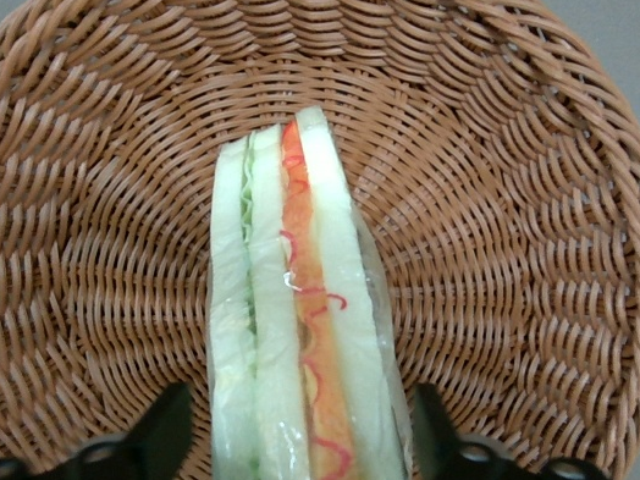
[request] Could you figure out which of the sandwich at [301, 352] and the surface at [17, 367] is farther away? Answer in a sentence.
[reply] Between the sandwich at [301, 352] and the surface at [17, 367], the more distant from the lens is the surface at [17, 367].
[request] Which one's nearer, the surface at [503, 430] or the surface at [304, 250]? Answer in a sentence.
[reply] Between the surface at [503, 430] and the surface at [304, 250], the one closer to the camera is the surface at [304, 250].
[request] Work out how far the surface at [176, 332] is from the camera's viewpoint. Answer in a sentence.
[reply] The surface at [176, 332] sits 0.226m from the camera.
